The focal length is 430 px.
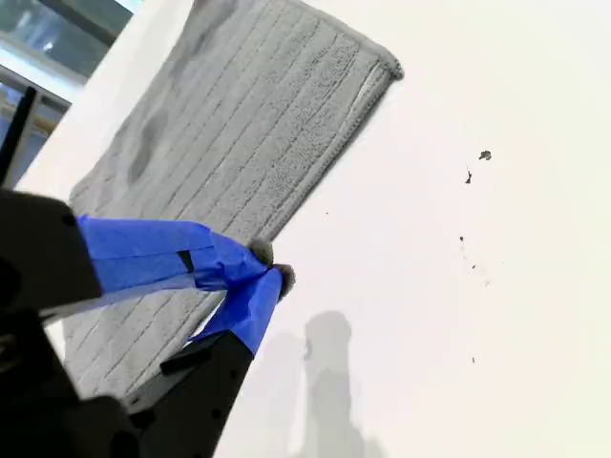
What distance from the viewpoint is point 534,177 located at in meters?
0.127

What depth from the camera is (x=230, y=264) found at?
0.364 ft

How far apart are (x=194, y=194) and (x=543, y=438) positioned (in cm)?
21.4

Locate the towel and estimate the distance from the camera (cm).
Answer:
[247,123], 25.3 cm

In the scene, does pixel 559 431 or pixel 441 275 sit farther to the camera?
pixel 441 275

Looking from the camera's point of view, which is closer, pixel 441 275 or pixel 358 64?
pixel 441 275

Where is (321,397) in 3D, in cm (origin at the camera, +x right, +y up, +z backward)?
(0.4, -5.8, -14.9)

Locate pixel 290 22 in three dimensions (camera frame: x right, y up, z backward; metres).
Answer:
(-0.011, 0.126, -0.265)

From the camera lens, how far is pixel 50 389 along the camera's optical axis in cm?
6.0

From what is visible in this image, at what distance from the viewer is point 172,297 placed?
0.761 feet

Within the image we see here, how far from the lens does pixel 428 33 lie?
18.1 cm

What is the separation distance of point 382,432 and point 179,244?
84 mm

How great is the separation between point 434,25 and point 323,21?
82 mm

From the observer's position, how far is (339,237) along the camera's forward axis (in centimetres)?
17.1

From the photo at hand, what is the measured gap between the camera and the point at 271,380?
0.548 feet

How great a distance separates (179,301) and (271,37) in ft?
0.564

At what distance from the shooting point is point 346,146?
0.188 m

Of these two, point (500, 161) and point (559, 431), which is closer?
point (559, 431)
